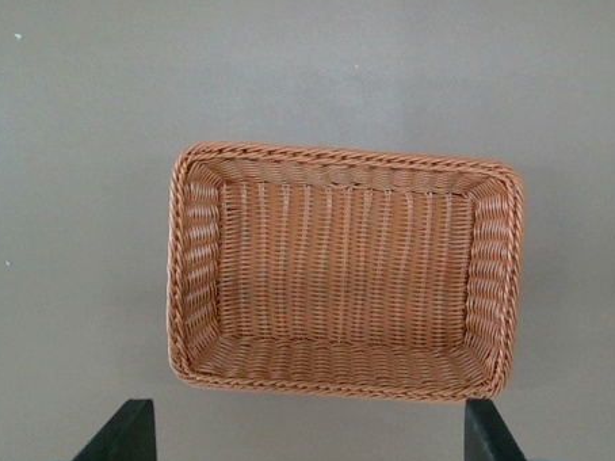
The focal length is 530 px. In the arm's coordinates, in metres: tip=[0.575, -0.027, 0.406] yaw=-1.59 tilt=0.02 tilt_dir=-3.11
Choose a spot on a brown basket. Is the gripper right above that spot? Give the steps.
Brown basket: pixel (347, 273)
Going straight down, the gripper lands at: (334, 229)
Offset right in the image ≈ 0.013 m
Offset up in the image ≈ -0.048 m
Image right, in the arm's axes = (cos(yaw), sin(yaw)) = (cos(-1.59), sin(-1.59)) = (-0.019, -1.000)
Image up, in the arm's axes = (-sin(yaw), cos(yaw)) = (1.000, -0.019)
Move = offset right × image right + offset up × image up = 0.013 × (-0.019, -1.000) + (-0.048) × (1.000, -0.019) = (-0.048, -0.012) m
New position = tip + move = (0.575, -0.027) + (-0.048, -0.012) = (0.527, -0.039) m
Length of the move = √((-0.048)² + (-0.012)²) = 0.049 m
Lined up (within 0.02 m)? 0.049 ≥ 0.02, so no
